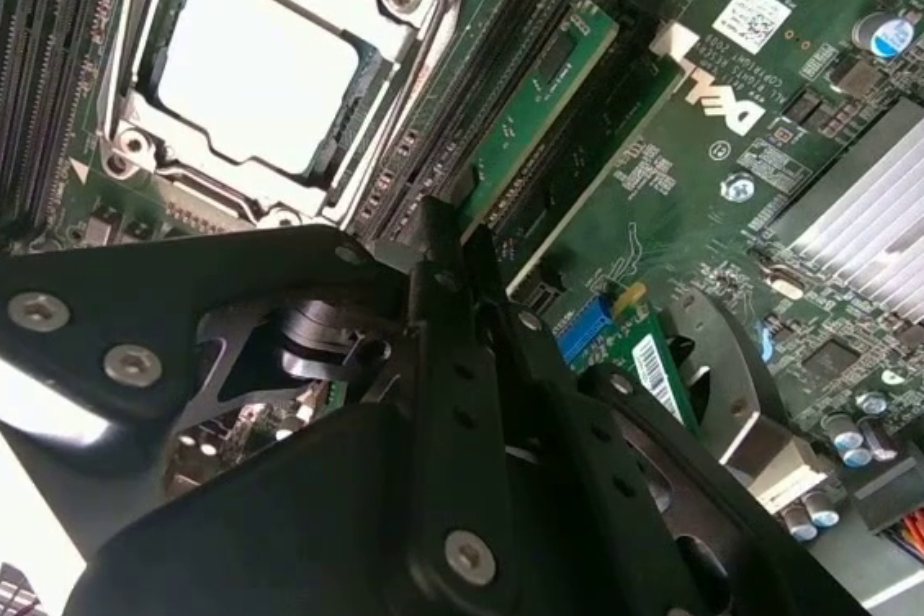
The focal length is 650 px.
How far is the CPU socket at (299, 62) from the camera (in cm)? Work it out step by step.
Actual size: about 7.7 cm
Endpoints: (119, 15), (418, 93)
Size in the image = sqrt((418 - 119)^2 + (93 - 15)^2) = 309 px
Depth = focal length * actual size / size in the image = 650 * 7.7 / 309 = 16.2 cm
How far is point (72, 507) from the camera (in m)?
0.068
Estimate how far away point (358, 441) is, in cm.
8.3
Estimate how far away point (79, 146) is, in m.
0.185
